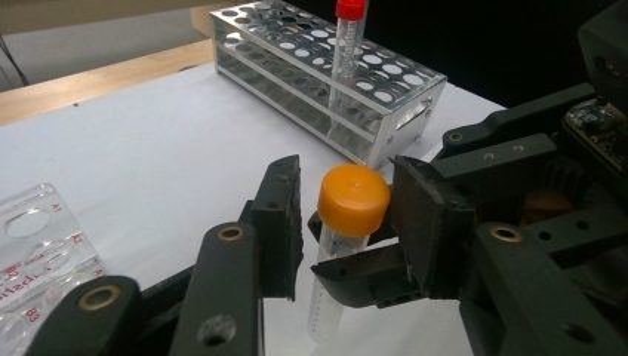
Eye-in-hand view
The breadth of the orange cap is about 2 cm.
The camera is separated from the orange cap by 9 cm.
